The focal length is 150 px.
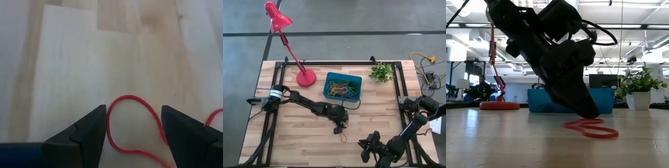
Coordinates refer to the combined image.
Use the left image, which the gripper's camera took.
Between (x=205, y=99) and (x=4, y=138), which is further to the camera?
(x=205, y=99)

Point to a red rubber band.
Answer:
(130, 97)

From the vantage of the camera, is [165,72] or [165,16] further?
[165,16]

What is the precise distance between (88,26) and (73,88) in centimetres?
5.6

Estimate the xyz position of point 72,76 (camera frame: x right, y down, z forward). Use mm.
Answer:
(-28, -5, 111)

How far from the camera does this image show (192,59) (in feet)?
0.449

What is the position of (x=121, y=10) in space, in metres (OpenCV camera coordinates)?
(0.009, -0.068, 0.140)

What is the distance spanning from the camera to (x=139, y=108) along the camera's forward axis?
11.2 centimetres

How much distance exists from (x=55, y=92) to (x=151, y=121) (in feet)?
0.235

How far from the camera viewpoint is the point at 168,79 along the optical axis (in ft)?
0.412

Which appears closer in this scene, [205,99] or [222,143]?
[222,143]

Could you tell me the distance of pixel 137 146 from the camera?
4.04 inches

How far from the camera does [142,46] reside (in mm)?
132

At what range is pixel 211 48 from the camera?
0.146 meters

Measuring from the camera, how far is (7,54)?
0.347 ft

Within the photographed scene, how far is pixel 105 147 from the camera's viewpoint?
9.9 centimetres

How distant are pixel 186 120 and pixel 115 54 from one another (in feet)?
0.242

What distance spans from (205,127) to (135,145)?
49 millimetres
